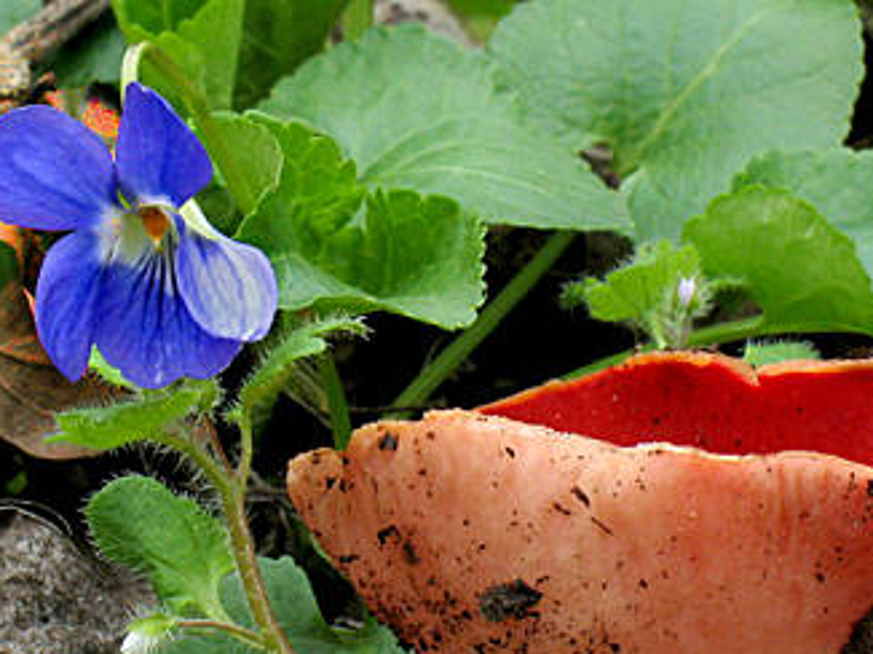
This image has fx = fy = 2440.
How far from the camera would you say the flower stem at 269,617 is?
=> roughly 136 millimeters
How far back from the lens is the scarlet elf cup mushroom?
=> roughly 126 millimeters
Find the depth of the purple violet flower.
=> roughly 132 millimeters
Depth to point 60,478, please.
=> roughly 168 millimeters
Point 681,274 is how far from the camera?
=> roughly 151 millimeters
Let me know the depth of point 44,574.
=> roughly 160 millimeters
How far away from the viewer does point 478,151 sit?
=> roughly 159 millimeters
